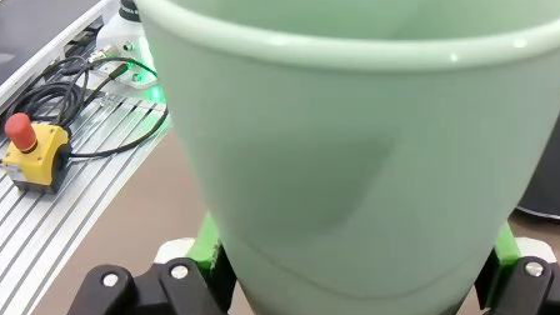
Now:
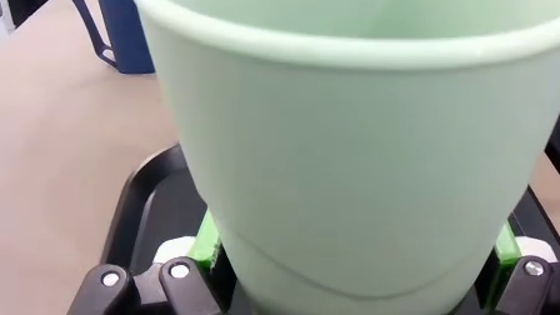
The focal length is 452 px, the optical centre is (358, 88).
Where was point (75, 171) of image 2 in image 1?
hidden
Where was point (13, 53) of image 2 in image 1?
hidden
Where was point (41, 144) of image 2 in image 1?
hidden
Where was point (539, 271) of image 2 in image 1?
on the gripper
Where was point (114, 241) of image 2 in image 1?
out of view
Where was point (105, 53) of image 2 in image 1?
hidden
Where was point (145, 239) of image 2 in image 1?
out of view
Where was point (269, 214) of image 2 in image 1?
on the gripper
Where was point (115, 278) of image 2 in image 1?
on the gripper
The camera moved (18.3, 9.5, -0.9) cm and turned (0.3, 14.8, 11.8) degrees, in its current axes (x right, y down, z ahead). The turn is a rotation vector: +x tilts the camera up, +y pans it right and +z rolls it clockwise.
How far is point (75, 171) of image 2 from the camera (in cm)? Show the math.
Same point in image 1: hidden, so can't triangulate
Depth ~ 29.2 cm
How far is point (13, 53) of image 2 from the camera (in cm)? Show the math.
Same point in image 1: hidden, so can't triangulate
Depth ~ 44.7 cm
